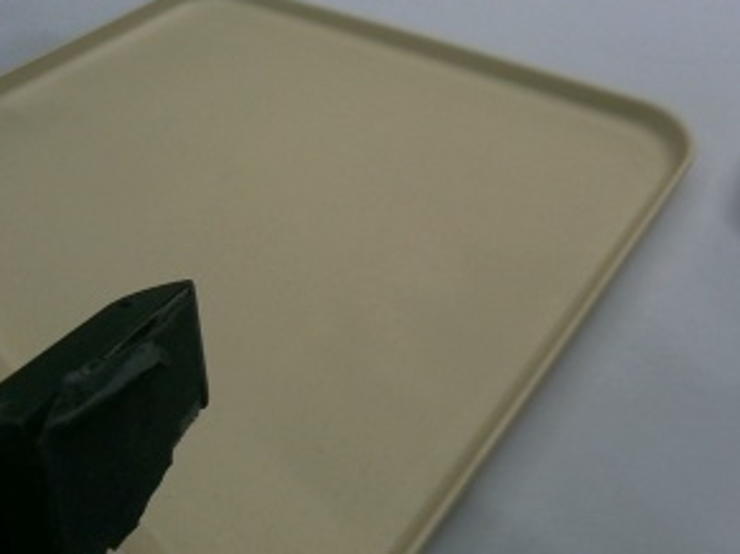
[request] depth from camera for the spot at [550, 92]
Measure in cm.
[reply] 27 cm
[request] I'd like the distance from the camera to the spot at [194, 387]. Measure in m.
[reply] 0.09 m
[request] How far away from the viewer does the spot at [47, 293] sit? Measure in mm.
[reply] 252 mm
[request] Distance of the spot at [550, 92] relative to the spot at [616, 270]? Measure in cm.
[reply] 12 cm
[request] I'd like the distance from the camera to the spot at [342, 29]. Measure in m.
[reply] 0.35 m
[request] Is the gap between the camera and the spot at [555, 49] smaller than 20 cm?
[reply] no
